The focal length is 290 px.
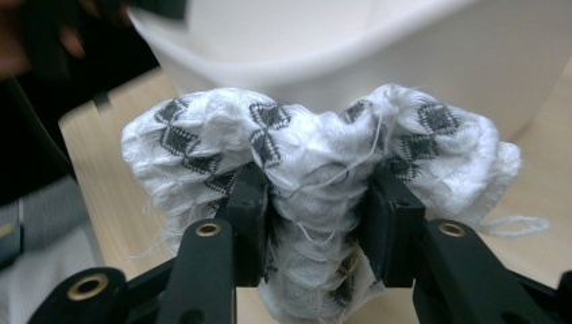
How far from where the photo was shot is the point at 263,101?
0.271 ft

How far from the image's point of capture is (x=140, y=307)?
0.199ft

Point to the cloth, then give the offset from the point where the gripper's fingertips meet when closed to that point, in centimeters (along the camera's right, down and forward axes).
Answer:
(317, 155), offset (-0.1, -0.8, -4.1)

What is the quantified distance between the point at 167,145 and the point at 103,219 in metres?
0.23

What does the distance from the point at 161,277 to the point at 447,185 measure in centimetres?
8.1

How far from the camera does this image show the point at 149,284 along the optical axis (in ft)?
0.20

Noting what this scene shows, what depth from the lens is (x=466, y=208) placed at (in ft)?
0.29

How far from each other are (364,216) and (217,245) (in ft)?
0.14

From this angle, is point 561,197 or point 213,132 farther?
point 561,197

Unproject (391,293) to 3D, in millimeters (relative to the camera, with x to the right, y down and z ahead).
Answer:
(62, 77, 170)

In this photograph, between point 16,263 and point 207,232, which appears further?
point 16,263

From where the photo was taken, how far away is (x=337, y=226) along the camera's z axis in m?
0.08

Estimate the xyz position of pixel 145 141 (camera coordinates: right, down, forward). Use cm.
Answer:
(-4.0, -0.6, 8.4)

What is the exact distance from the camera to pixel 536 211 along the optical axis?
0.19m

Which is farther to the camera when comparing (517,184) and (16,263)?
(16,263)

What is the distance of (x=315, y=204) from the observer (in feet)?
0.25

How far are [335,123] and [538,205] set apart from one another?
7.70 inches

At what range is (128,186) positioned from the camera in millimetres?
288

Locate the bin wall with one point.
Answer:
(377, 61)
